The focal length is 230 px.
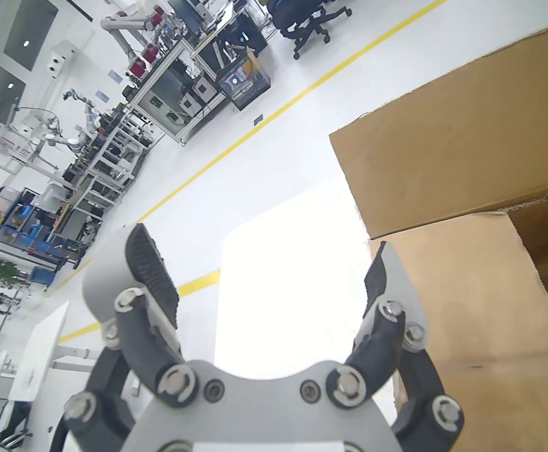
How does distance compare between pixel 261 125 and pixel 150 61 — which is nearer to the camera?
pixel 261 125

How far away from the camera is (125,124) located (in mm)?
4629

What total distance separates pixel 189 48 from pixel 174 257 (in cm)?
239.1

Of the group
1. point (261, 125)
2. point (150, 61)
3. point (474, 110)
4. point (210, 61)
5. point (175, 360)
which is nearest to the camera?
point (175, 360)

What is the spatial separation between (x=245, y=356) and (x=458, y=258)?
1.379 ft

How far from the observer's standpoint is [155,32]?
115.21 inches

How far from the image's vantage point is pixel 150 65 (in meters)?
3.132

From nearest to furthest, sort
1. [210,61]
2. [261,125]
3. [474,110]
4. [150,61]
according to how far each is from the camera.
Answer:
[474,110] < [261,125] < [210,61] < [150,61]

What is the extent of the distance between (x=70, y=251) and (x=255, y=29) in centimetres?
523.9

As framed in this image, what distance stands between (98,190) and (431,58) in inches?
210.16

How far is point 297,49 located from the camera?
247.7 centimetres

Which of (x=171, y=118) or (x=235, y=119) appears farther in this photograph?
(x=171, y=118)

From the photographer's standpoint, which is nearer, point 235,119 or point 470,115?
point 470,115

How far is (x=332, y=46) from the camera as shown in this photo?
7.264ft

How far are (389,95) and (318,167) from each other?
0.640 meters

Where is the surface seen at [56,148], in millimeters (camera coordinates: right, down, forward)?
(-4485, -1610, 4285)

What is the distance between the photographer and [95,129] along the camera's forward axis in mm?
4256

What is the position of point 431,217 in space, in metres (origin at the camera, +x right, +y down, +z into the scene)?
(0.149, -0.008, 0.214)

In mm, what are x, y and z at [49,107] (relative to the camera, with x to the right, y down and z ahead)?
(-5234, -2792, 4750)

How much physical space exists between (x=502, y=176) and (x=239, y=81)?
2.916 metres

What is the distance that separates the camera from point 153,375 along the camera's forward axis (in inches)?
2.40

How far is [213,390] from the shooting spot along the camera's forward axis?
0.060 metres

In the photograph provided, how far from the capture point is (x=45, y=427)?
2054 millimetres
